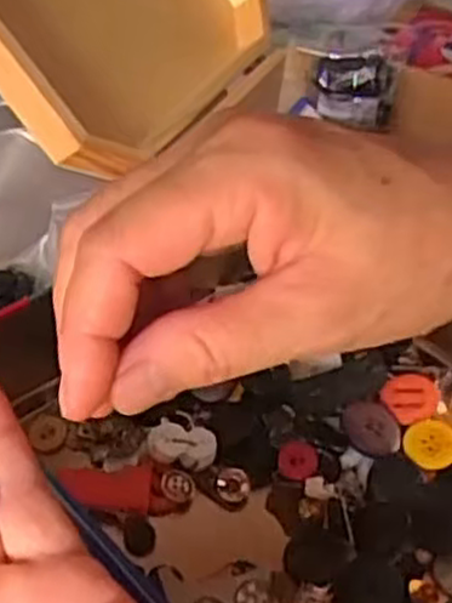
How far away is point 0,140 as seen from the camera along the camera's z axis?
62.9cm

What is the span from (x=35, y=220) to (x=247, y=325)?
372 millimetres

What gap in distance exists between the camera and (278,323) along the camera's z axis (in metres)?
0.216

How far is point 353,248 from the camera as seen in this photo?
0.213 metres

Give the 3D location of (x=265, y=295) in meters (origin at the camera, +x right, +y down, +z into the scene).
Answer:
(0.010, -0.002, 0.217)

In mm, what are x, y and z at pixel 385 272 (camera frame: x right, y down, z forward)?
(39, -7, 216)

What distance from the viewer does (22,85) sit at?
0.448 metres

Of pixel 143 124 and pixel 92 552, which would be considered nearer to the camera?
pixel 92 552

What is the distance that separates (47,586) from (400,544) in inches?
5.55

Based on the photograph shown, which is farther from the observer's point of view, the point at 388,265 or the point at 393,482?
the point at 393,482

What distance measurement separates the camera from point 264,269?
0.733 feet

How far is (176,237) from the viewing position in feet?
0.674

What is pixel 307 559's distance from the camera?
0.969 ft

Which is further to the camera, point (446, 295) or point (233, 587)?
point (233, 587)

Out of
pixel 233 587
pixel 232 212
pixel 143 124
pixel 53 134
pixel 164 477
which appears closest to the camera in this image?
pixel 232 212

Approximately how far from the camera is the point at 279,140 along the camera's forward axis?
0.206 metres

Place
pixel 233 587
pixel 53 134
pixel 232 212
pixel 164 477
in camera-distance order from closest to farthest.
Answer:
pixel 232 212
pixel 233 587
pixel 164 477
pixel 53 134

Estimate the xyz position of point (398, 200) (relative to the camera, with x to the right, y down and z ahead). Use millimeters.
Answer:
(42, -25, 215)

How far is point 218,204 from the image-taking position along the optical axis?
0.203m

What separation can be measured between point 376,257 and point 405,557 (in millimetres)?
131

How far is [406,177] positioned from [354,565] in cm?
14.3

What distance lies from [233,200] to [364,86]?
16.92 inches

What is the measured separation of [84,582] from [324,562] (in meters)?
0.112
